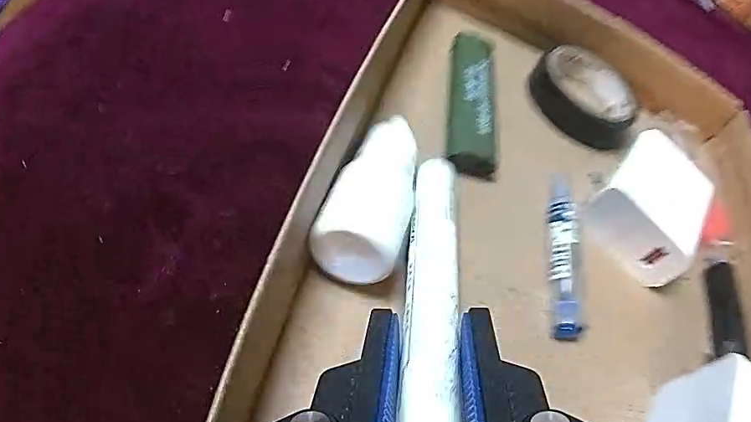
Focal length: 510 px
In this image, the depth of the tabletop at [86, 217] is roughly 12.7 centimeters.
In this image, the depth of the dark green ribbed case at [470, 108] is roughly 19.8 centimeters.
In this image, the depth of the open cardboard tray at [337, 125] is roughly 14.2 centimeters.
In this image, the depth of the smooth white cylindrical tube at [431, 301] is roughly 13.3 centimeters.
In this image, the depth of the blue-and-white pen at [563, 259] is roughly 17.8 centimeters.
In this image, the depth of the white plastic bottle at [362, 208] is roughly 14.0 centimeters.
